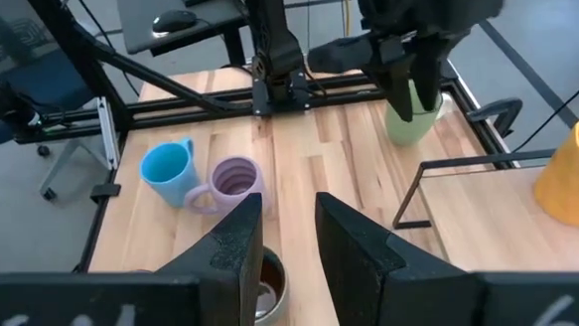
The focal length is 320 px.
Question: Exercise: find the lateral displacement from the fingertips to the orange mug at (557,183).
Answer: The sideways correction needed to align the end effector with the orange mug at (557,183) is 11.7 in right.

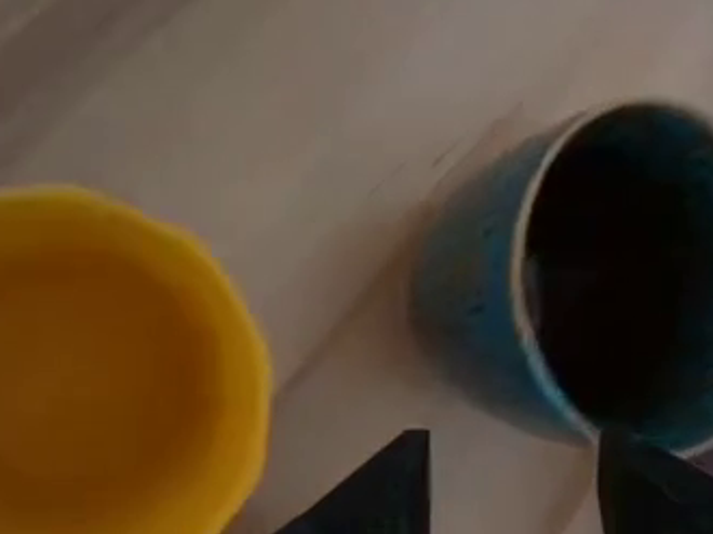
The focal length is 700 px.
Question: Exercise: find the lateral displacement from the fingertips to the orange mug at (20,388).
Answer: The sideways correction needed to align the end effector with the orange mug at (20,388) is 5.8 in left.

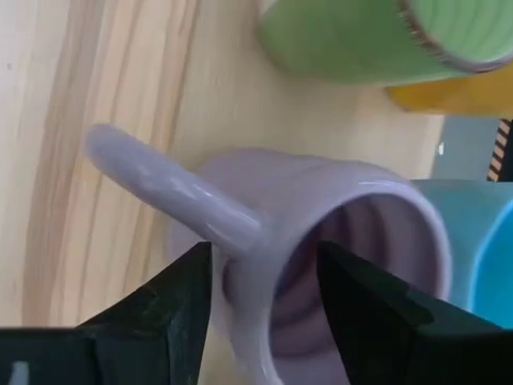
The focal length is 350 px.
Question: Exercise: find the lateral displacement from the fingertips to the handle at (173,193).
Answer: The sideways correction needed to align the end effector with the handle at (173,193) is 1.1 in left.

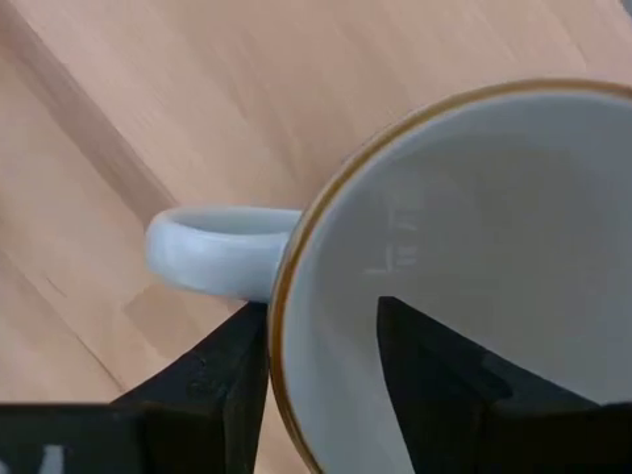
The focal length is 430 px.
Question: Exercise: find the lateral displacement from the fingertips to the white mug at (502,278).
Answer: The sideways correction needed to align the end effector with the white mug at (502,278) is 2.0 in right.

